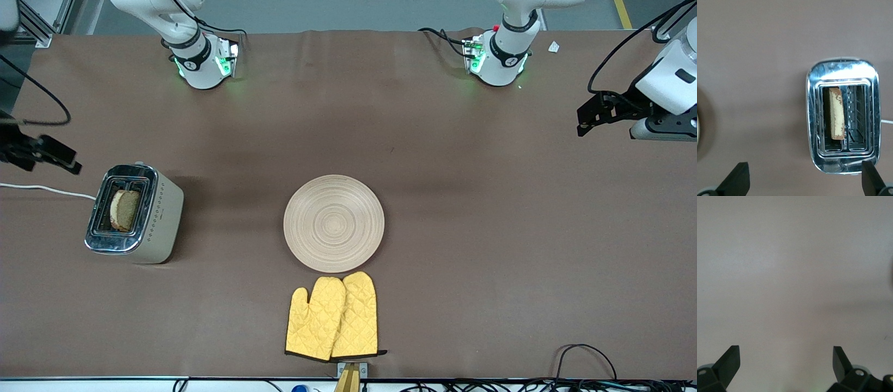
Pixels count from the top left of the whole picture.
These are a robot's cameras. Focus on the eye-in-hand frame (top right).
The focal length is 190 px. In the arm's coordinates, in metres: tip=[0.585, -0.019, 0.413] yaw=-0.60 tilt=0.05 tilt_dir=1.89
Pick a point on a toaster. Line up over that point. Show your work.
Toaster: at (844, 71)
Where the gripper would land: (817, 114)
Gap right in the image ≈ 0.058 m
Gap up in the image ≈ 0.089 m
Image right, in the arm's axes = (cos(yaw), sin(yaw)) = (cos(-0.60), sin(-0.60)) = (0.825, -0.565)
Image up, in the arm's axes = (-sin(yaw), cos(yaw)) = (0.565, 0.825)
Move = gap right × image right + gap up × image up = 0.058 × (0.825, -0.565) + 0.089 × (0.565, 0.825) = (0.098, 0.041) m
Goal = tip + move = (0.585, -0.019) + (0.098, 0.041) = (0.683, 0.022) m
Length of the move = √(0.098² + 0.041²) = 0.106 m
Lined up already (within 0.02 m)? 0.106 ≥ 0.02, so no
